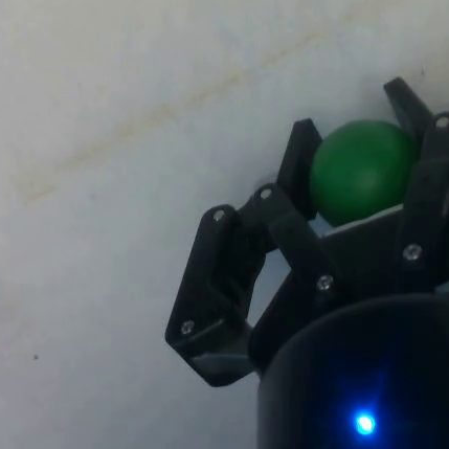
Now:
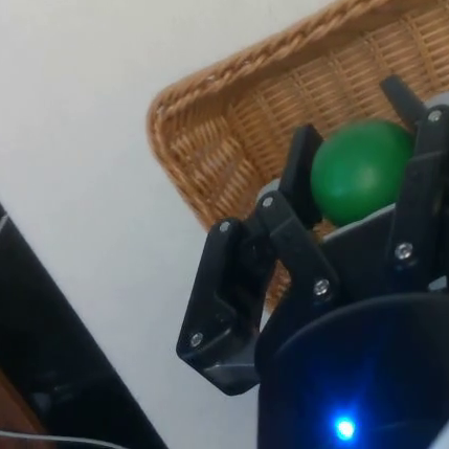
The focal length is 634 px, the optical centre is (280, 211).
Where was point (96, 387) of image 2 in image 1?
out of view
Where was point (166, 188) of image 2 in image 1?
out of view
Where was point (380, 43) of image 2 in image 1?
out of view
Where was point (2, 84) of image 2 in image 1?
out of view
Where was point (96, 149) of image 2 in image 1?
out of view
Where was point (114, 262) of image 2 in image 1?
out of view
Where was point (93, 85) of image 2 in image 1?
out of view
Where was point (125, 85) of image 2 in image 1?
out of view
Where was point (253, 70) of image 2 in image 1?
out of view
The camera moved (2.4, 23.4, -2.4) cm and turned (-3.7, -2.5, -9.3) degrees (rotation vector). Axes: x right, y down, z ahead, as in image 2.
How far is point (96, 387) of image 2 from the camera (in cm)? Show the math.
Match in image 1: out of view, so can't triangulate
Depth ≈ 133.7 cm
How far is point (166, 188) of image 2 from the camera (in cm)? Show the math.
Match in image 1: out of view, so can't triangulate
Depth ≈ 49.5 cm
